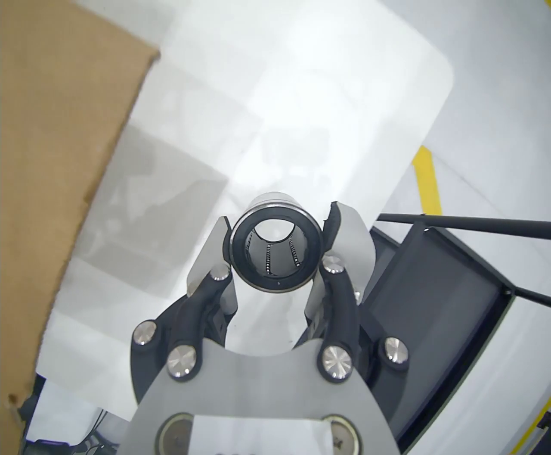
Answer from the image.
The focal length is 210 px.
Q1. Next: the hollow metal bearing sleeve at pixel (276, 254) or pixel (370, 79), which is closer to the camera?
A1. hollow metal bearing sleeve at pixel (276, 254)

Q2. Along the viewing direction, how far away is the table at pixel (276, 108)? (Unit: cm) No need to be exact. Number only.
A2. 21

Q3. Is it pixel (262, 372) or pixel (235, 346) that's farther from the camera?
A3. pixel (235, 346)

Q4. Please compare pixel (381, 245) and pixel (349, 318) and say which is nearer to the camera.
A4. pixel (349, 318)

